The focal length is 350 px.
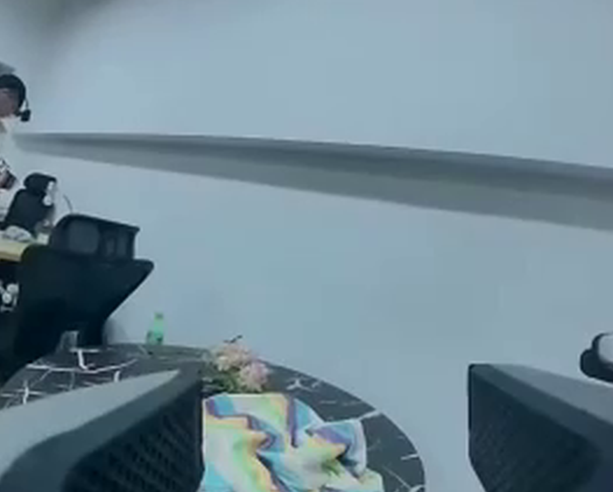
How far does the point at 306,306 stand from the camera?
1365 mm

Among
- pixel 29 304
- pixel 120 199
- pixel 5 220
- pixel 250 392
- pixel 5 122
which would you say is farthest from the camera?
pixel 5 122

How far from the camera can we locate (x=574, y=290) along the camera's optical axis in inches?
36.91

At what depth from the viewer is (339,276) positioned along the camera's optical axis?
4.331 ft

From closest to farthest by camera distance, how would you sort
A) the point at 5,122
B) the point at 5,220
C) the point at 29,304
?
the point at 29,304 → the point at 5,220 → the point at 5,122

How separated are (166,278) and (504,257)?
152.5cm

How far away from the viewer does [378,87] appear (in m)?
1.18

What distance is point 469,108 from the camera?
101.5cm

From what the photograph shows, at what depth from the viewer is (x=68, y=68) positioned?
8.358ft

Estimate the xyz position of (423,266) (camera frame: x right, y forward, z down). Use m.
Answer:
(0.400, 1.178, 0.077)

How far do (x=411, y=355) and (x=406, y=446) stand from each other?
1.624 feet

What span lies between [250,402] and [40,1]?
452.9cm

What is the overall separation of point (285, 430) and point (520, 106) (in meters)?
1.10

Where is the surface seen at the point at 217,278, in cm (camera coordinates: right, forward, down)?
(-40.1, 159.1, 15.1)

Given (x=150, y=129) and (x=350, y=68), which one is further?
(x=150, y=129)

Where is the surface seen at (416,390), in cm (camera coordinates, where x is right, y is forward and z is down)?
(36.2, 113.4, 49.6)

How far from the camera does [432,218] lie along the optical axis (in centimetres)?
118.4

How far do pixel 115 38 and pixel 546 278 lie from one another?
10.009ft

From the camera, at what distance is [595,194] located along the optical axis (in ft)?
3.05

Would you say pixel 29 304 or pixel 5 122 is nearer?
pixel 29 304

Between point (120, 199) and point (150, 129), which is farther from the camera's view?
point (120, 199)

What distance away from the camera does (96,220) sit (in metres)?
1.17

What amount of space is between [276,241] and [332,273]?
0.29 metres
